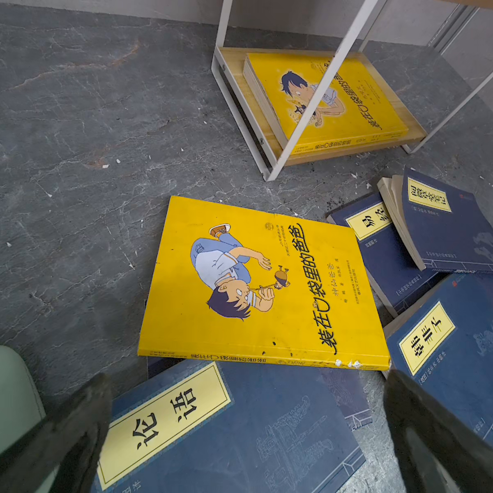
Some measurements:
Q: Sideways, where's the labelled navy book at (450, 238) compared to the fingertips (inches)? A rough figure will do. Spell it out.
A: right ten inches
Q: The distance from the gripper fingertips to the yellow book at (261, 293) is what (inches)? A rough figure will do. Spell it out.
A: six inches
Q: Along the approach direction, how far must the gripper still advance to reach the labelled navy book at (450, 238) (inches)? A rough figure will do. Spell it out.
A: ten inches
